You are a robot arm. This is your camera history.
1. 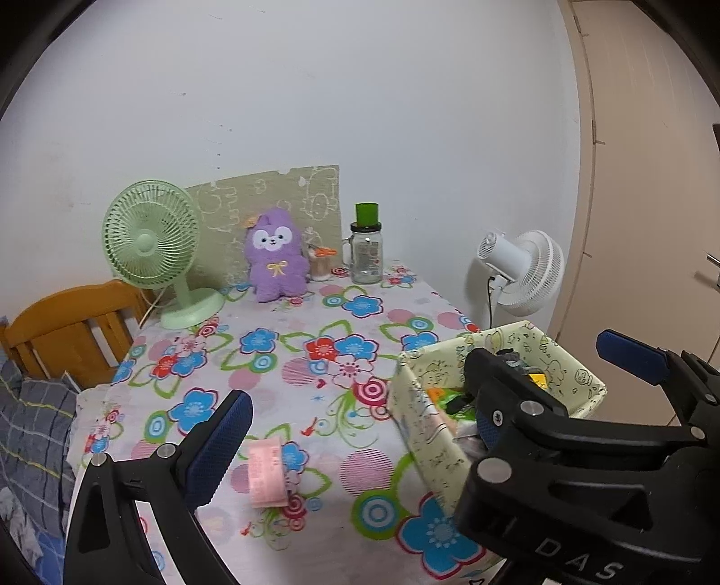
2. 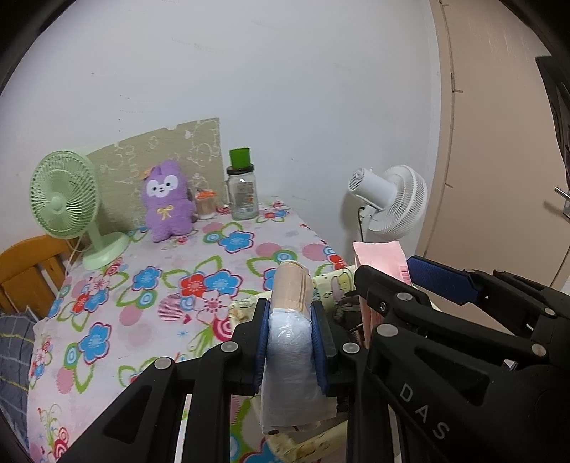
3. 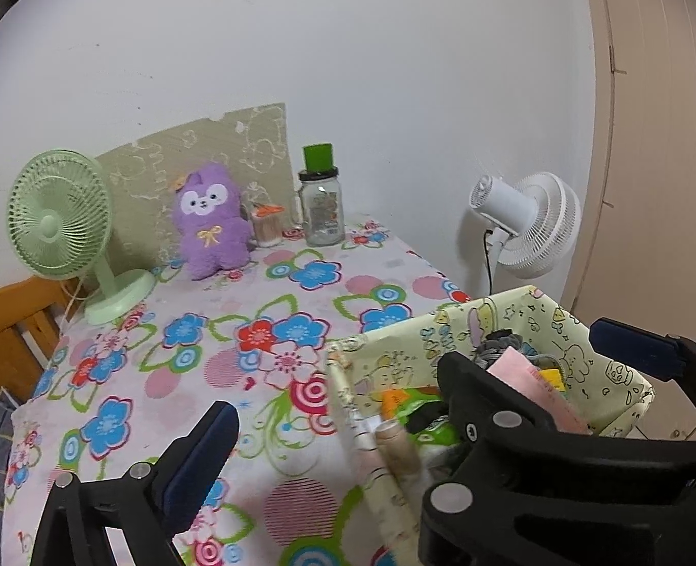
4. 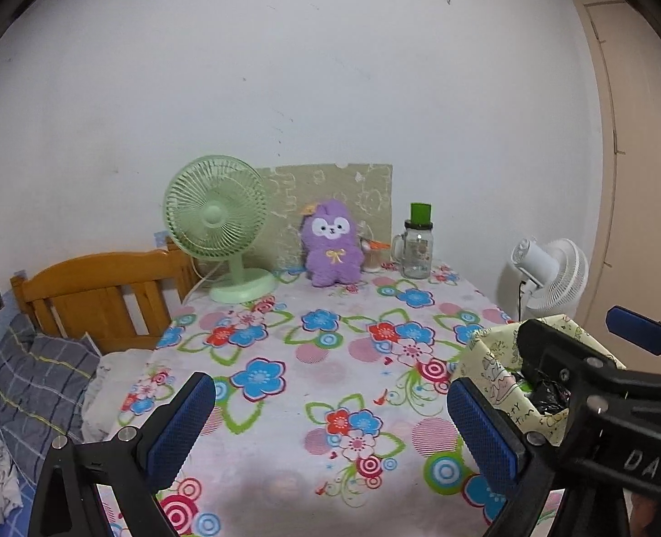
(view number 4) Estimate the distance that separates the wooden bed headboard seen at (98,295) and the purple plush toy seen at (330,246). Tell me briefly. Somewhere around 77.4 cm.
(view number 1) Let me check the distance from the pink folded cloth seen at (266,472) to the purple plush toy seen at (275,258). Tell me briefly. About 45.2 cm, straight-line.
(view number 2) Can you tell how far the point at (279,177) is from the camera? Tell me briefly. It's about 70.7 cm away.
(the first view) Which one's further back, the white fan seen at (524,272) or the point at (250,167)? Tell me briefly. The more distant is the white fan seen at (524,272).
